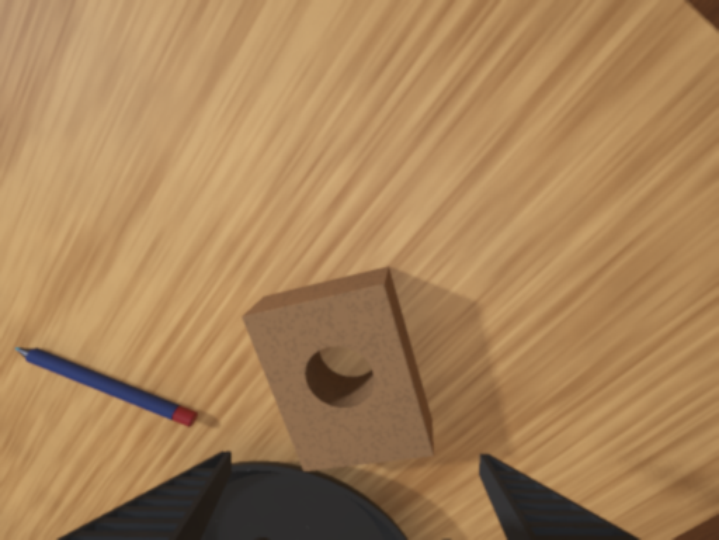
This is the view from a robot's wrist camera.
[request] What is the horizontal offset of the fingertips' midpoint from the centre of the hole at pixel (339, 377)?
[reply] Roughly 1 inch.
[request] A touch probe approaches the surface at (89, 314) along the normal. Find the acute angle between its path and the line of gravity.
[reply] Roughly 0°.
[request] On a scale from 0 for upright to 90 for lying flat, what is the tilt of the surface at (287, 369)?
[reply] Roughly 90°.
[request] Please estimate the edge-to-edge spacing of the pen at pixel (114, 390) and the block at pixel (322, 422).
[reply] Roughly 3 inches.
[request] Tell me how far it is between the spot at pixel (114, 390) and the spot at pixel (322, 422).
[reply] Roughly 6 inches.
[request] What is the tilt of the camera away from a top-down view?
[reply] Roughly 19°.
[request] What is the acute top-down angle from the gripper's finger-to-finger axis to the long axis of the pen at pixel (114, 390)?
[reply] Roughly 18°.
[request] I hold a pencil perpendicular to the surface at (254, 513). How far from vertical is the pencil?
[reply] Roughly 0°.
